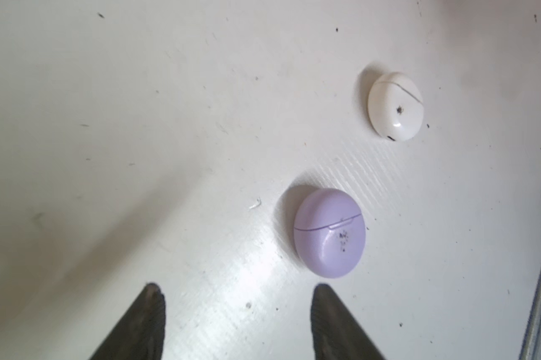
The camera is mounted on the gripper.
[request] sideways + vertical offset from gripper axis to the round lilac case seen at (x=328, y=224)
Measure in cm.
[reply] Right: 5.3 centimeters, down: 2.5 centimeters
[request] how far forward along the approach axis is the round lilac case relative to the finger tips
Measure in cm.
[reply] ~6.3 centimeters
